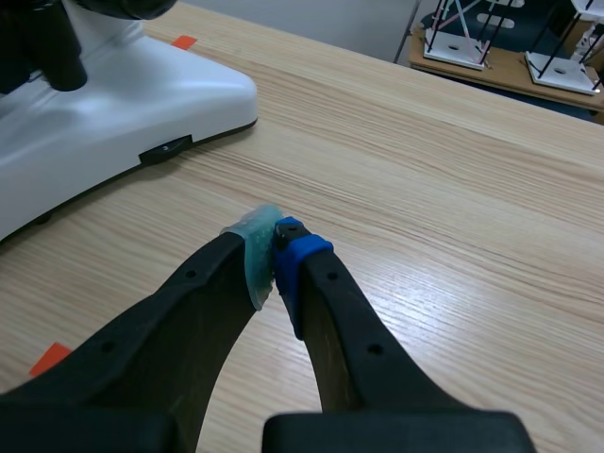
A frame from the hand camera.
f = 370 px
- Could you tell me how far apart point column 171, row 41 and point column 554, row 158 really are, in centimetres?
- Approx. 41.5 cm
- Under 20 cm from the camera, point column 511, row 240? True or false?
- False
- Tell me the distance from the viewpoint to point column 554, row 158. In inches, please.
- Approx. 13.7 in
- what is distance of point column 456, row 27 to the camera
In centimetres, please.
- Approx. 100.7 cm
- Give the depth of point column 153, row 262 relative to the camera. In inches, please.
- Approx. 9.8 in
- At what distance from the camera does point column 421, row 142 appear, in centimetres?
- Approx. 34.4 cm
